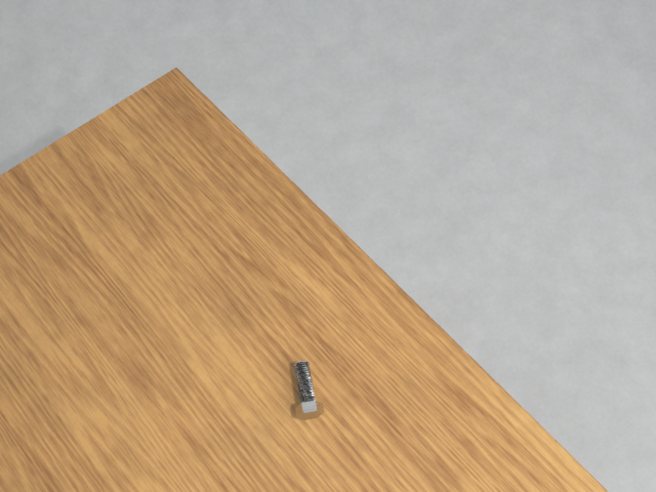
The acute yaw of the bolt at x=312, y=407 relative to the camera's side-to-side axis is 80°.
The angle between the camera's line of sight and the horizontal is 59°.
